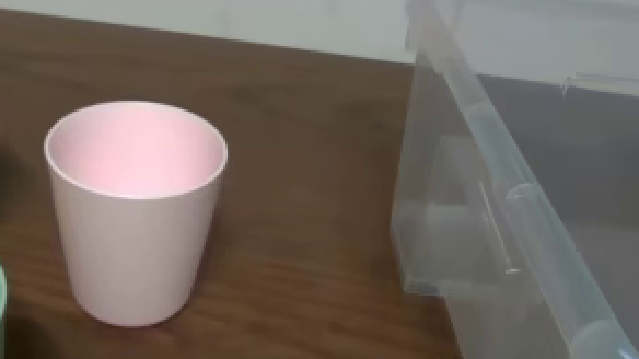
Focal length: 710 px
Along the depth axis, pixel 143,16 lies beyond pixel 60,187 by 33 cm.
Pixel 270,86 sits 55 cm from the camera.
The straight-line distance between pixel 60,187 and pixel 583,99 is 28 cm.
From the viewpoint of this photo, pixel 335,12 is 60 cm away.
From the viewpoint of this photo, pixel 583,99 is 40 cm away.
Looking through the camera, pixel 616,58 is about 39 cm away.
